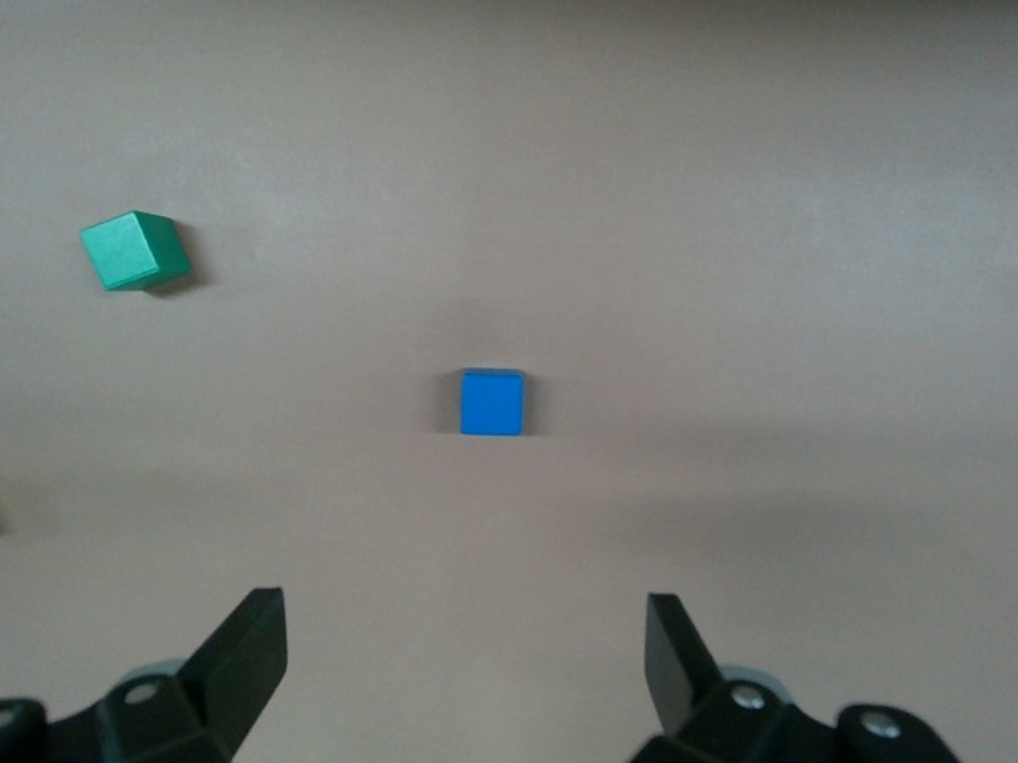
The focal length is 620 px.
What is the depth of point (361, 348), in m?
0.54
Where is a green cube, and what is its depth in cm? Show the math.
Pixel: (135, 253)
Edge pixels: (121, 214), (150, 288)
Size in the image = sqrt((150 - 121)^2 + (288 - 214)^2) = 79 px
Actual size: about 6.1 cm
Distance = focal length * actual size / size in the image = 620 * 6.1 / 79 = 47.9 cm
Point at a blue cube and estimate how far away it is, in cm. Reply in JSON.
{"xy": [490, 402], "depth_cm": 49.6}
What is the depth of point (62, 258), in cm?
52.3
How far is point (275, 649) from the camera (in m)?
0.15
